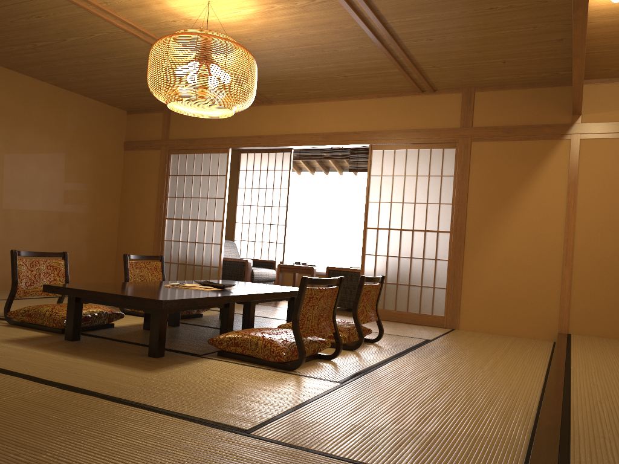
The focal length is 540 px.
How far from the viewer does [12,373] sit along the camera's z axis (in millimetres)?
2581

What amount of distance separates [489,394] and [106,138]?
6.26 meters

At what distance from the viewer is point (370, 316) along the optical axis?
159 inches

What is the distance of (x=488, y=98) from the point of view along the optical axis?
547 cm

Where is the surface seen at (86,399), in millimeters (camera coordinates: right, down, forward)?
(-935, 659, 2251)

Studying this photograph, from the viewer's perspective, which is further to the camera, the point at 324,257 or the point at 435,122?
the point at 324,257

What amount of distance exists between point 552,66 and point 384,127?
1.79m

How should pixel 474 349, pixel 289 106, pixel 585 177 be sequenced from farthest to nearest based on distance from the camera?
pixel 289 106 > pixel 585 177 > pixel 474 349

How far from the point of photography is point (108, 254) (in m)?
7.50

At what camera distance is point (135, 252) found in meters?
7.47

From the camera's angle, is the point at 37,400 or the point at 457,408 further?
the point at 457,408

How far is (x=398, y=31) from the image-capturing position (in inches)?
169

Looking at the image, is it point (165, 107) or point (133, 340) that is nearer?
point (133, 340)

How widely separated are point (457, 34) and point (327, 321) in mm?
2565

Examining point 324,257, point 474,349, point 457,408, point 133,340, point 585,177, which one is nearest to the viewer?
point 457,408

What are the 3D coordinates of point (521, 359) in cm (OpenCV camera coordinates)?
(159, 87, 402)

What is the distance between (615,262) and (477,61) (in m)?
2.22

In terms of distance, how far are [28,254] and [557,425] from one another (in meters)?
3.74

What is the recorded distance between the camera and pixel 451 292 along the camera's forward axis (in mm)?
5524

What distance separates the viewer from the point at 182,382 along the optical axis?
2644 millimetres

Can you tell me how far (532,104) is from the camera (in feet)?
17.3

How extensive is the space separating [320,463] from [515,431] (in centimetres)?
96

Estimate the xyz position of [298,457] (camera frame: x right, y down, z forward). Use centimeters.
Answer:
(-4, 72, 179)
